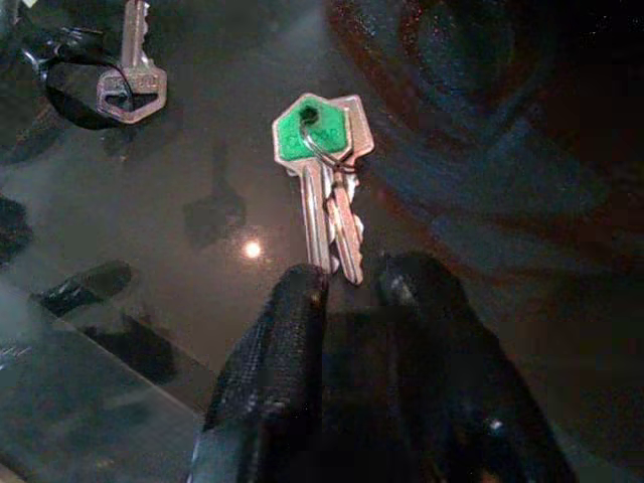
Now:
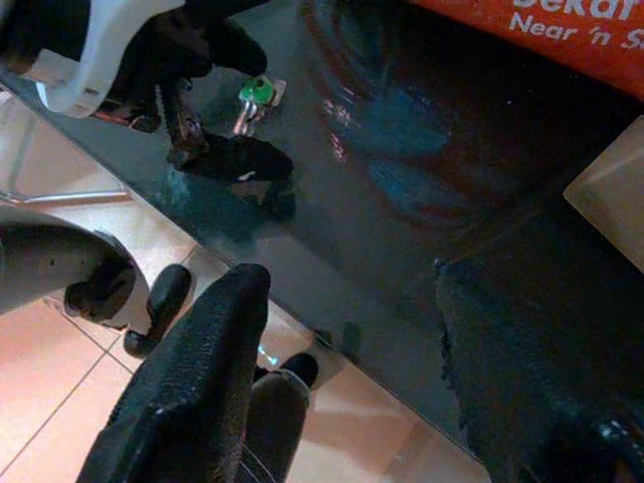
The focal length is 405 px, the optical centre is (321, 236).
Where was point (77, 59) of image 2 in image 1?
out of view
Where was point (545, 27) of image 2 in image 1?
out of view
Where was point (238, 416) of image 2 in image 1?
on the gripper
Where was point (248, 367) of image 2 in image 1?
on the gripper
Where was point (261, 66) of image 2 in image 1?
moved
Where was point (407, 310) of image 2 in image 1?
out of view
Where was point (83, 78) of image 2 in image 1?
out of view
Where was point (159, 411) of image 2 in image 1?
on the gripper
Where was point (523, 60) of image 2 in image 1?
out of view
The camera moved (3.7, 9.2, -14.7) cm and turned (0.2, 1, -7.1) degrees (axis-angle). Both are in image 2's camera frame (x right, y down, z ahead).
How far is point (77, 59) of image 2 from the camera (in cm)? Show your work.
Same point in image 1: out of view, so can't triangulate
Depth by eye ≈ 13.9 cm
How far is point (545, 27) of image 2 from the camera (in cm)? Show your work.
Same point in image 1: out of view, so can't triangulate
Depth by eye ≈ 22.7 cm
